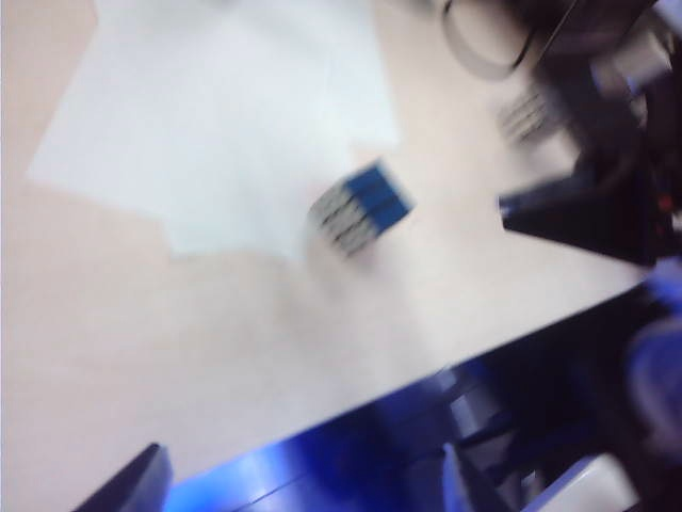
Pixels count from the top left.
estimated depth of pixel (220, 336) ... 0.354 m
nearer to lens (pixel (472, 415) / the paper at (212, 118)) ... the paper at (212, 118)
direct distance pixel (80, 31)–pixel (191, 164) ... 0.139 m
